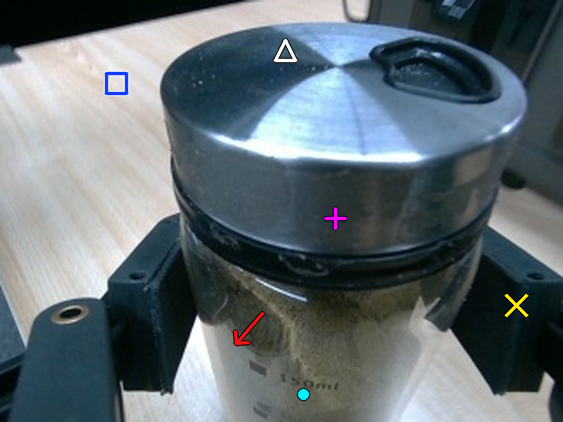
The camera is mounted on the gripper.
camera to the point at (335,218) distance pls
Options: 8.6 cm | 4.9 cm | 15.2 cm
4.9 cm
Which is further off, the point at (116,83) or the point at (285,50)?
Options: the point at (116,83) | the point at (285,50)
the point at (116,83)
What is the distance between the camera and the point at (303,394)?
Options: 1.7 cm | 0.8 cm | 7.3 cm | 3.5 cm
7.3 cm
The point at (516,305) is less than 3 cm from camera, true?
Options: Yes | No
No
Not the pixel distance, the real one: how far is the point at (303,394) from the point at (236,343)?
1.6 cm.
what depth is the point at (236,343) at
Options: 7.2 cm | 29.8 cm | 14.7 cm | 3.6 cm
7.2 cm
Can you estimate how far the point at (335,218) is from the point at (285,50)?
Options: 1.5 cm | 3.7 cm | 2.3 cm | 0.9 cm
3.7 cm
